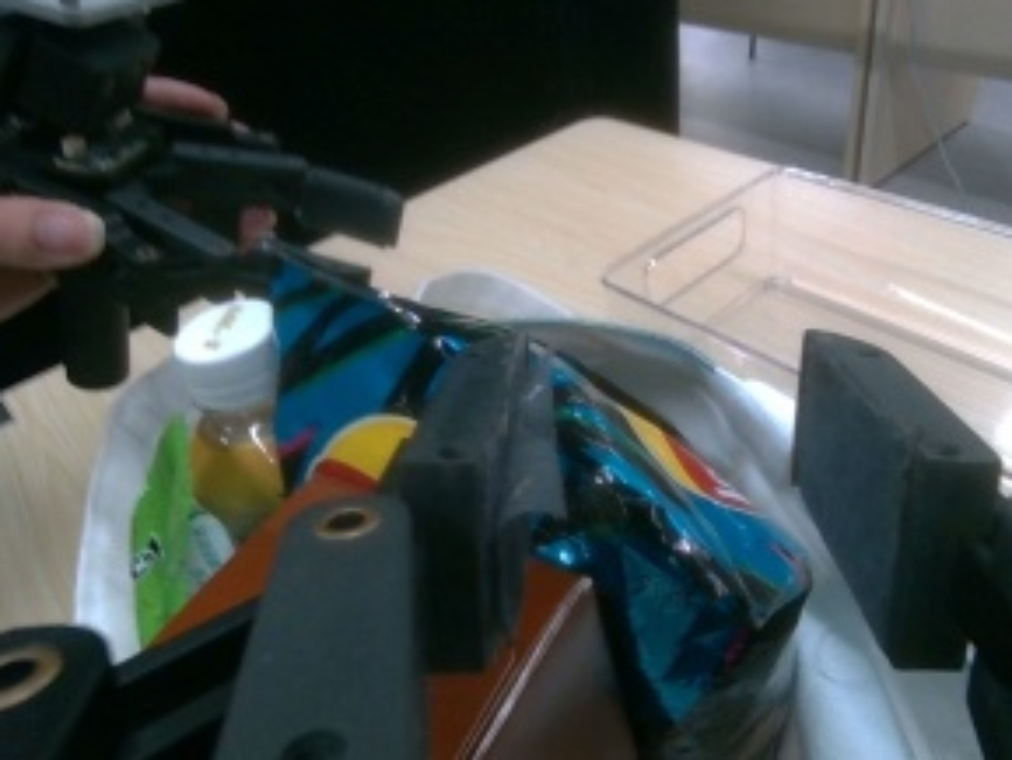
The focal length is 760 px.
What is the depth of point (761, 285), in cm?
49.0
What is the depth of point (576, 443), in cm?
11.0
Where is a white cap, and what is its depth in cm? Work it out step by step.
Pixel: (225, 341)
Endpoints: (220, 304), (233, 409)
Apparent size = sqrt((233 - 220)^2 + (409 - 304)^2) = 106 px
Physical size ≈ 3.0 cm
Depth = focal length * physical size / apparent size = 760 * 3.0 / 106 = 21.5 cm
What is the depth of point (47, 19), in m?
0.232
